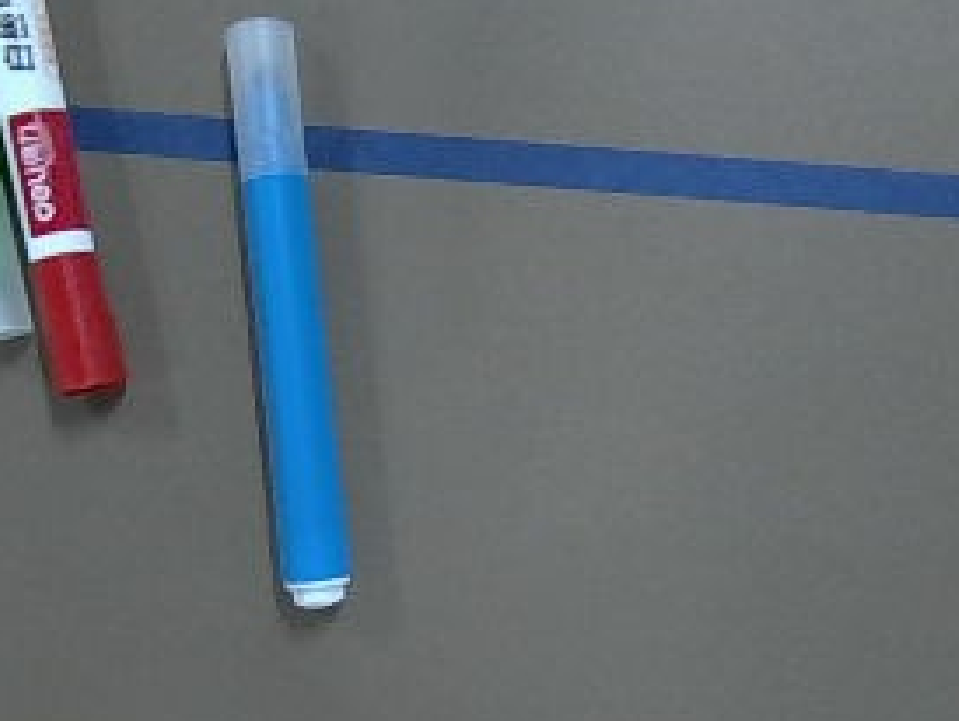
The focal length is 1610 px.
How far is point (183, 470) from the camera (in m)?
0.378
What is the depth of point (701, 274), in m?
0.371
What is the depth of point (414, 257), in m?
0.375
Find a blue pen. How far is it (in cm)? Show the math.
Position in the image: (264, 68)
Edges: (256, 18), (318, 606)
Size in pixels = sqrt((318 - 256)**2 + (606 - 18)**2) = 591 px
Actual size ~ 13.4 cm
Depth = focal length * actual size / size in pixels = 1610 * 13.4 / 591 = 36.5 cm
